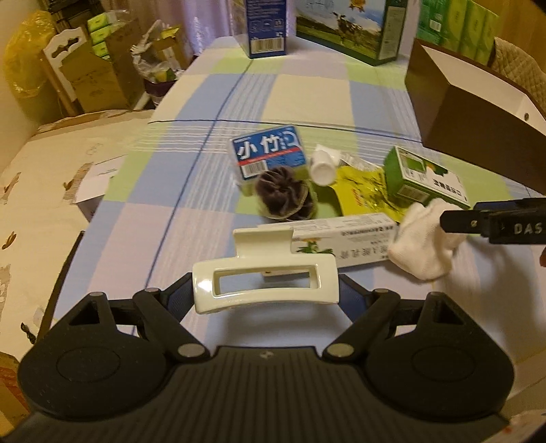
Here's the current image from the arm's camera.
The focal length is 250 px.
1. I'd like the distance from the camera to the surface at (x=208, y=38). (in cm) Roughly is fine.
It's roughly 132 cm from the lens.
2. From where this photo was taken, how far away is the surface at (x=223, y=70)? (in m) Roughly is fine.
Roughly 0.49 m.
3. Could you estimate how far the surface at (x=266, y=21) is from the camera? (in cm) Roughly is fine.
Estimated at 44 cm.
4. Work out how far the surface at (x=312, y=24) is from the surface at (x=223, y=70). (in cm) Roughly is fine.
Roughly 31 cm in a straight line.
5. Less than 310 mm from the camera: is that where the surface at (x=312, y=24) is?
No
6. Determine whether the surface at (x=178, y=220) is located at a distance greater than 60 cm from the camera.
No
